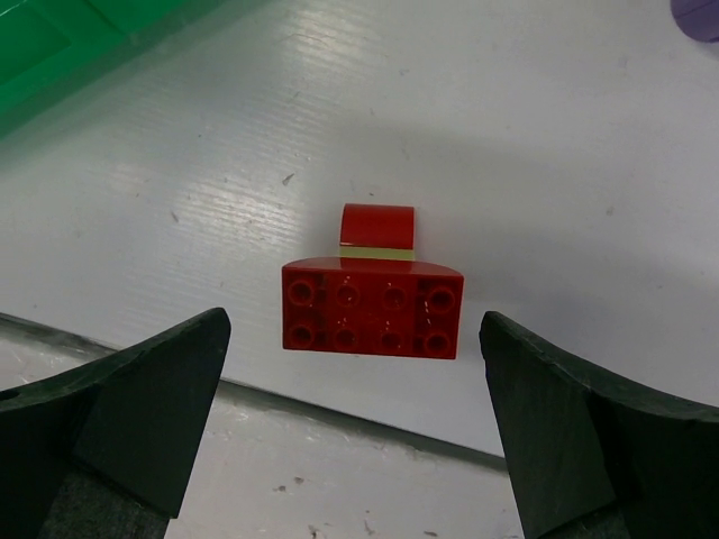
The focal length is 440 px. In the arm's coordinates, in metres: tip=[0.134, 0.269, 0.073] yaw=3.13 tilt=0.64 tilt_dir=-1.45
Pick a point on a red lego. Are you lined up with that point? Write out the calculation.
Red lego: pixel (351, 305)
Spot straight below the gripper: (354, 316)
Gap right in the picture ≈ -0.001 m
Gap up in the picture ≈ 0.005 m
Picture right, in the arm's axes = (cos(yaw), sin(yaw)) = (cos(3.13), sin(3.13)) = (-1.000, 0.012)
Picture up, in the arm's axes = (-sin(yaw), cos(yaw)) = (-0.012, -1.000)
Move = gap right × picture right + gap up × picture up = -0.001 × (-1.000, 0.012) + 0.005 × (-0.012, -1.000) = (0.001, -0.005) m
Goal = tip + move = (0.134, 0.269) + (0.001, -0.005) = (0.135, 0.264) m
Length of the move = √(0.001² + (-0.005)²) = 0.005 m
Lined up (within 0.02 m)? 0.005 < 0.02, so yes
